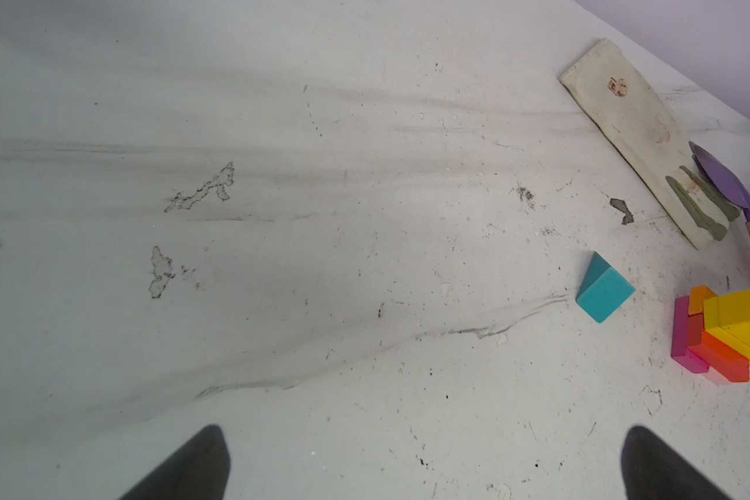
<question>Under 170 millimetres from my fingertips to the blue block at (603, 291)? (Y/N)</question>
<answer>N</answer>
<question>Does the end effector have to travel left to line up with the pink block at (685, 356)? (Y/N)</question>
<answer>N</answer>
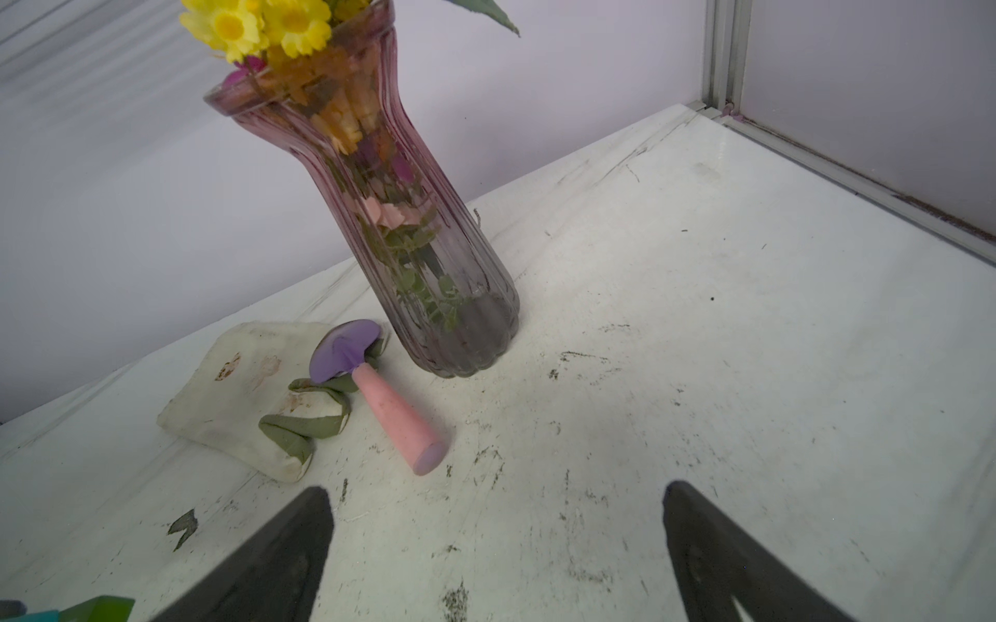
<question>Under 110 millimetres from my fingertips to the pink handle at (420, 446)? (Y/N)</question>
<answer>N</answer>
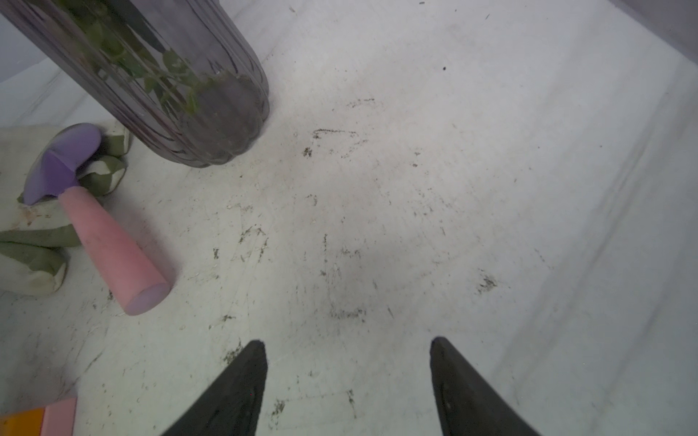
<question>Under 200 millimetres from my fingertips to the purple trowel at (136, 283)? (Y/N)</question>
<answer>Y</answer>
